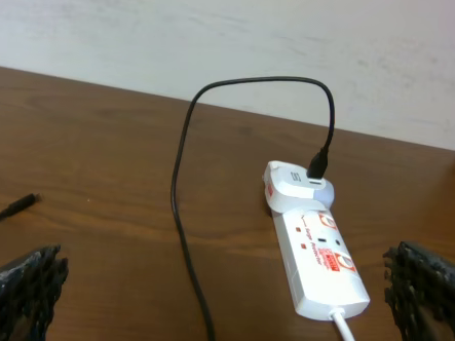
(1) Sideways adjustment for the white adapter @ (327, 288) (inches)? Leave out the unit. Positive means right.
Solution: 3.6
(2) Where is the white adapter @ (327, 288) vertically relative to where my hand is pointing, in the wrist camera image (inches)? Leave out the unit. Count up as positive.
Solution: -5.9
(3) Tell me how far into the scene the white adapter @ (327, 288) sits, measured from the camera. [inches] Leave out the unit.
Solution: 11.1
